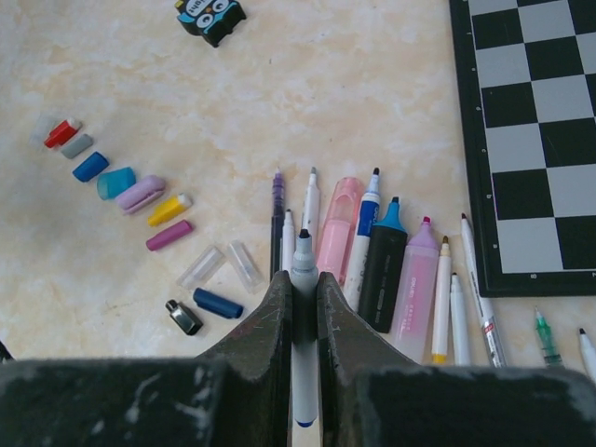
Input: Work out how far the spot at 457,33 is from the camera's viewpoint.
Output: 32.1 centimeters
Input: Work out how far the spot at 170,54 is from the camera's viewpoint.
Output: 43.8 centimeters
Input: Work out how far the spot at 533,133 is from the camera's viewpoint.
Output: 27.6 centimeters
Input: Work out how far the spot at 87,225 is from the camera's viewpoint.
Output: 39.4 centimeters
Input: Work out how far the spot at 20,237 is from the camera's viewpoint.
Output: 41.3 centimeters
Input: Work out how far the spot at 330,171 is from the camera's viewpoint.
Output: 33.6 centimeters
